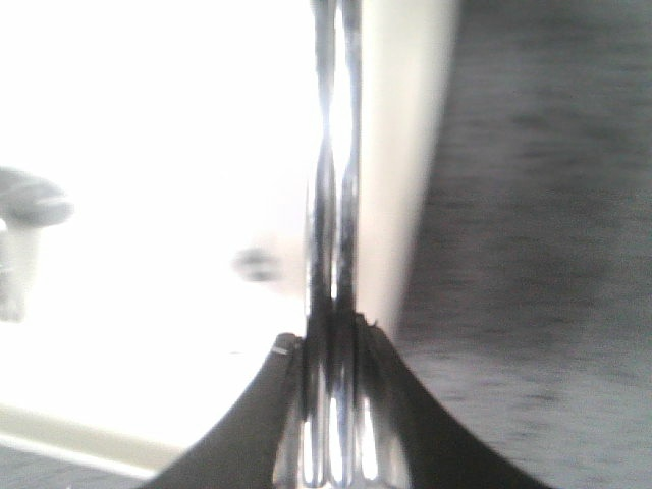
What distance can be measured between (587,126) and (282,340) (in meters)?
0.103

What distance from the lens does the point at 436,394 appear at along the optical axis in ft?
0.549

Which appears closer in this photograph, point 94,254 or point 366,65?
point 366,65

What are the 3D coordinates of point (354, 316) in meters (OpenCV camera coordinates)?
(0.008, 0.020, 0.121)

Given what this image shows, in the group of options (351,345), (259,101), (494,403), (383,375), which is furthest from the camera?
(494,403)

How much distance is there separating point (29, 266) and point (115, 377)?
4.7cm

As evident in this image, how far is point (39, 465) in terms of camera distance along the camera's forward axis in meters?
0.188

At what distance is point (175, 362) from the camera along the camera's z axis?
6.69 inches

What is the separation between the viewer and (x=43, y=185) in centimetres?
15.6

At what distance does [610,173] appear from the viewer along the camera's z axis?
14.4cm

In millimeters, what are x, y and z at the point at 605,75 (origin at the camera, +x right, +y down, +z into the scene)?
(77, -43, 138)

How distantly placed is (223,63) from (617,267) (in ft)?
0.427

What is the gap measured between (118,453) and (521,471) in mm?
153

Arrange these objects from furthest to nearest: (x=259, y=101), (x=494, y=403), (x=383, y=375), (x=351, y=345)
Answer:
(x=494, y=403)
(x=259, y=101)
(x=351, y=345)
(x=383, y=375)

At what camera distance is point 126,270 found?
0.162 m

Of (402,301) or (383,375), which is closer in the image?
(383,375)

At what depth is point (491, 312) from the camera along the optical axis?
0.519ft

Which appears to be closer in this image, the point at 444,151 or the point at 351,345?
the point at 351,345

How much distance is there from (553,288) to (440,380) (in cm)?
4.6

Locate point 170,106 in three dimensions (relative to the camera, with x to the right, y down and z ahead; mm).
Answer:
(-44, -37, 147)

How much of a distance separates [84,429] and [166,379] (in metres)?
0.036

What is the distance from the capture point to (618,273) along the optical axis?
0.498ft

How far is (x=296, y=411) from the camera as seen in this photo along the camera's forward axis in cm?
9.0
